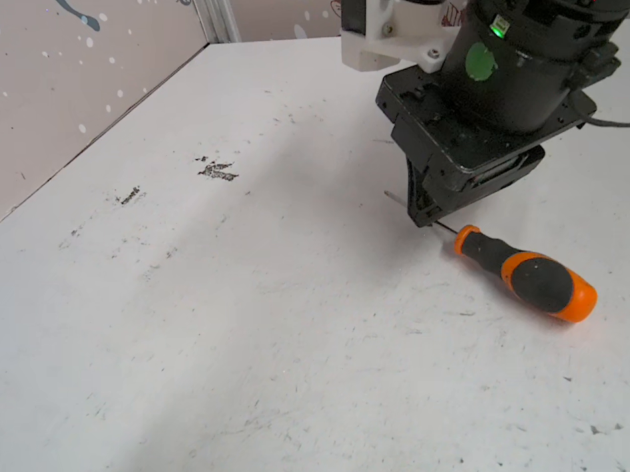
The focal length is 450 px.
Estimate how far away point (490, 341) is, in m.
0.246
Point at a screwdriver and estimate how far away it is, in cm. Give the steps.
Location: (547, 285)
Opposite edges: (455, 236), (592, 309)
Size in the image = √((592 - 455)² + (309 - 236)²) = 155 px
Physical size ≈ 8.3 cm
Distance = focal length · physical size / size in the image = 450 · 8.3 / 155 = 24.1 cm
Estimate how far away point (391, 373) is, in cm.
24.8
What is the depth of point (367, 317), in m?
0.278
